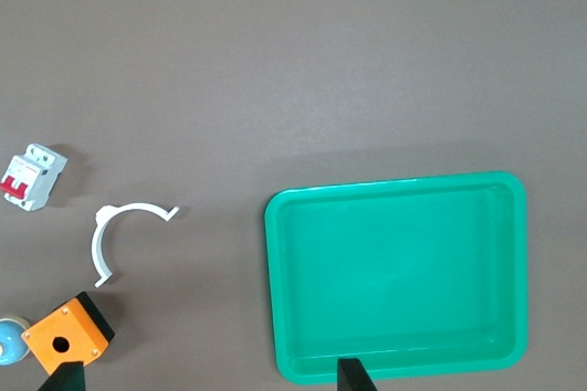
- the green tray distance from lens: 58 cm
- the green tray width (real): 34 cm
